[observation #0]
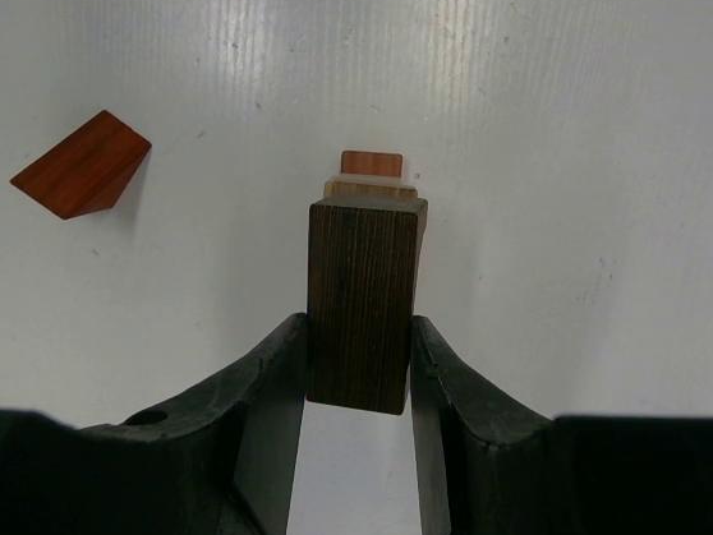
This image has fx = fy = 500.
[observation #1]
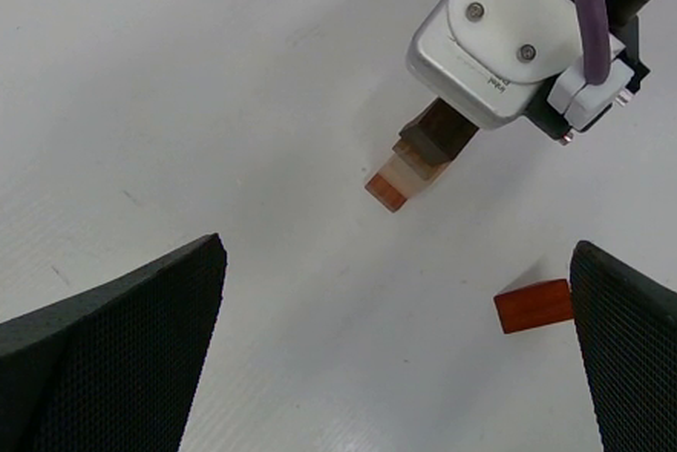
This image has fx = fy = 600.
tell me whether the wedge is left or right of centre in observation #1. right
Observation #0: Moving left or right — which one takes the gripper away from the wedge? right
